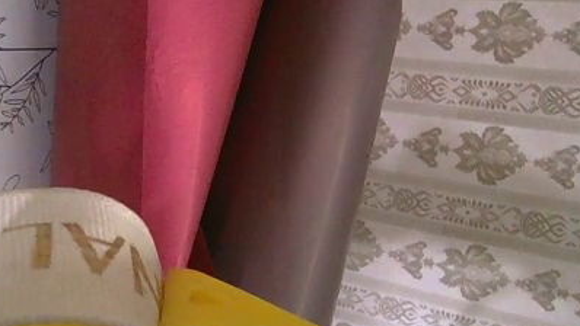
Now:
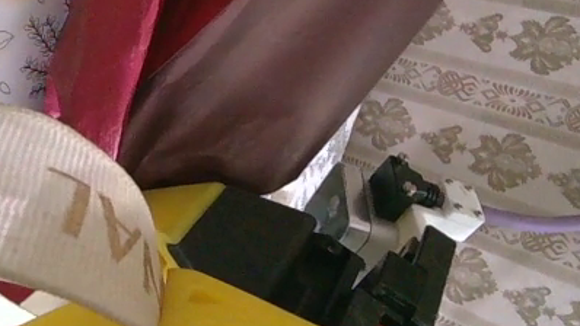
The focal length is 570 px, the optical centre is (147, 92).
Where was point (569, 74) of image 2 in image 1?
[533, 59]
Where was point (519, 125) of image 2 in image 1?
[496, 117]
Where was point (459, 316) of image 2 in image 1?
[478, 312]
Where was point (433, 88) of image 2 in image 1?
[404, 94]
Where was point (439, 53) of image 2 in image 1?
[402, 57]
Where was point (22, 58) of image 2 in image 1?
out of view
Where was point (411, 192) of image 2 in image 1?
moved
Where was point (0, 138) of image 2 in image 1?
moved
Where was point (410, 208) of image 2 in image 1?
moved
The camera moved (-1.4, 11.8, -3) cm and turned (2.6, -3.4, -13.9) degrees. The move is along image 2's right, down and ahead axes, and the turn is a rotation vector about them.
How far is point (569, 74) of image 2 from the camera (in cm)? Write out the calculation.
Match in image 1: (533, 59)
Lens distortion: small
Without the rotation = (533, 59) rotated by (-2.6, 3.4, 13.9) degrees = (578, 186)
Shift in y = 186 − 74 = 112 px
Pixels from centre = 186 − 92 = 94 px
Depth = (focal length × move down − pixels from centre × move ahead) / shift = (570 × 11.8 − 94 × (-3)) / 112 = (6726 − (-282)) / 112 = 7008 / 112 = 62.6 cm
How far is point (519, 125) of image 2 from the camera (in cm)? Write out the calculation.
Match in image 1: (496, 117)
Lens distortion: small
Without the rotation = (496, 117) rotated by (-2.6, 3.4, 13.9) degrees = (526, 235)
Shift in y = 235 − 125 = 110 px
Pixels from centre = 235 − 92 = 143 px
Depth = (focal length × move down − pixels from centre × move ahead) / shift = (570 × 11.8 − 143 × (-3)) / 110 = (6726 − (-429)) / 110 = 7155 / 110 = 65.0 cm
